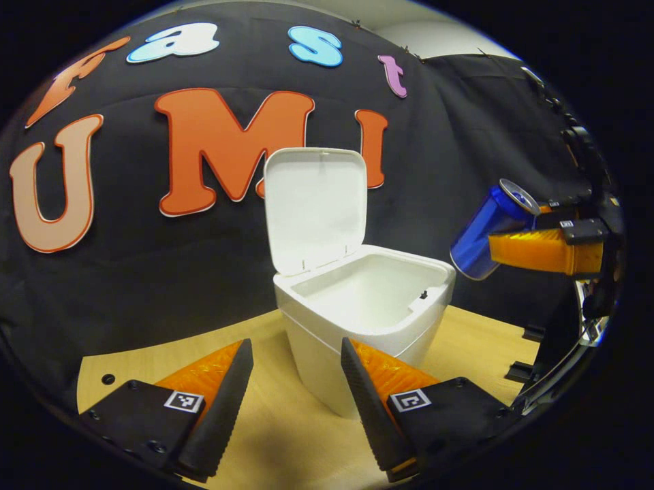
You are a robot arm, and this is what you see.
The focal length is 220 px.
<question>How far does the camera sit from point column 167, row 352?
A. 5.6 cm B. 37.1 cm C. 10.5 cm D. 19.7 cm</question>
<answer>B</answer>
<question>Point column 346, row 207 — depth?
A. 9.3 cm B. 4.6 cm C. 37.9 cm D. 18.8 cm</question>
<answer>C</answer>
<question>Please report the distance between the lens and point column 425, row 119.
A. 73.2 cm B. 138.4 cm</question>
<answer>A</answer>
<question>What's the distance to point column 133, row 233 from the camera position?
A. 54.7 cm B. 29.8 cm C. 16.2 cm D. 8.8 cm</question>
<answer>B</answer>
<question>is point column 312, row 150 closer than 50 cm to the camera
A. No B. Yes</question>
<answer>B</answer>
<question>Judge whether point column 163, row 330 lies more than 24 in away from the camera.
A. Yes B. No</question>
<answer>B</answer>
